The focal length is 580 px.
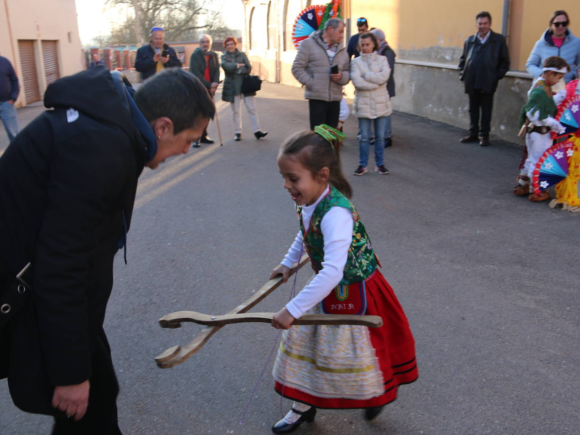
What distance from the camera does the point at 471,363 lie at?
11.0 ft

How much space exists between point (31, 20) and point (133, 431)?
66.5 feet

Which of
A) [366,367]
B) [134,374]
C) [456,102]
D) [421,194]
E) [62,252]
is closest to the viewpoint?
[62,252]

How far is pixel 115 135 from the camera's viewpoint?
1.62m

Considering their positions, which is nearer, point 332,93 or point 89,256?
point 89,256

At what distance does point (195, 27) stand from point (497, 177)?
146 feet

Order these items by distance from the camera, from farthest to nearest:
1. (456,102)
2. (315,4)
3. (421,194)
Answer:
(315,4)
(456,102)
(421,194)

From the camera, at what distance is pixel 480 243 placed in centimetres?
524

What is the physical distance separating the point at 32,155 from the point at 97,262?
1.23ft

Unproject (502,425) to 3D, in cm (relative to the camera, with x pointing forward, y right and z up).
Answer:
(281, 102, -100)

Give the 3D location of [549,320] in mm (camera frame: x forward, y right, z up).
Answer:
(3812, 1693, -673)

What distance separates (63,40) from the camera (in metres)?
23.4

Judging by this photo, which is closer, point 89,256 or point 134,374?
point 89,256

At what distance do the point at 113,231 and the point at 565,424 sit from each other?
232cm

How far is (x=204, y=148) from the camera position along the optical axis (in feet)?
34.0

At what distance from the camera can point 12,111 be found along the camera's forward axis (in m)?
9.47

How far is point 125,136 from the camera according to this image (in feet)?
5.40

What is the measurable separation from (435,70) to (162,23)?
3962 centimetres

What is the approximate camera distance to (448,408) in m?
2.96

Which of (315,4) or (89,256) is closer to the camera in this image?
(89,256)

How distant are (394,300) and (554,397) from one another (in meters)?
1.09

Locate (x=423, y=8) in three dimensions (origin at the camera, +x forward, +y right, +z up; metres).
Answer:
(12.40, 2.84, 4.45)

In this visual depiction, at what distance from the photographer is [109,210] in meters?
1.71
